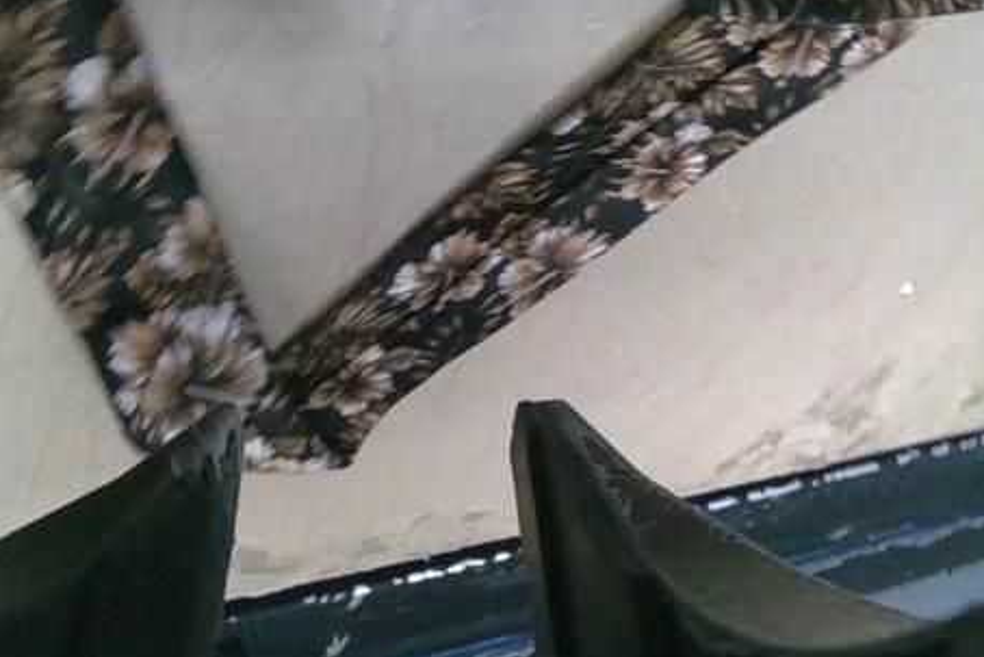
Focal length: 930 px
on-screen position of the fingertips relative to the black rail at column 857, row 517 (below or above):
above
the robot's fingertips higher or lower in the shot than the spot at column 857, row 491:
higher
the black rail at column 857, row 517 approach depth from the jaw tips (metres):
0.112
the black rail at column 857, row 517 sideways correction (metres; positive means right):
0.189
